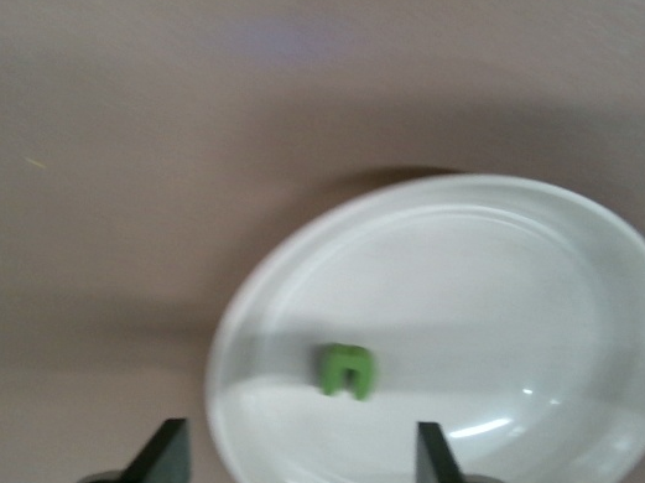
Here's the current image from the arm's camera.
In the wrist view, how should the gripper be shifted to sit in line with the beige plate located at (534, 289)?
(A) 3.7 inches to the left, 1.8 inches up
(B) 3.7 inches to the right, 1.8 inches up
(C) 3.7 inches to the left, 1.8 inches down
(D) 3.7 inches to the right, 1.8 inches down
(B) 3.7 inches to the right, 1.8 inches up
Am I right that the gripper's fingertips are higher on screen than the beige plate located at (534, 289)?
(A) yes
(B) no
(B) no
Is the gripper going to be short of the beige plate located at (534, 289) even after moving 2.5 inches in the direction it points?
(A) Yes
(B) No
(B) No
